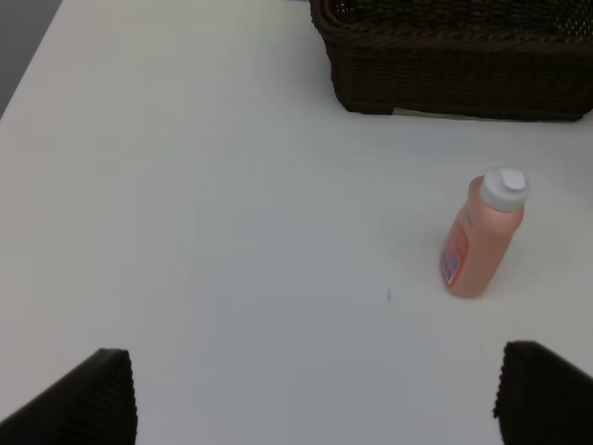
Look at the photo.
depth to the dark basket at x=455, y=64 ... 18.2 inches
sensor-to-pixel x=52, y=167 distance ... 18.9 inches
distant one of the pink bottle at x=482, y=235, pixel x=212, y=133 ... pixel x=212, y=133
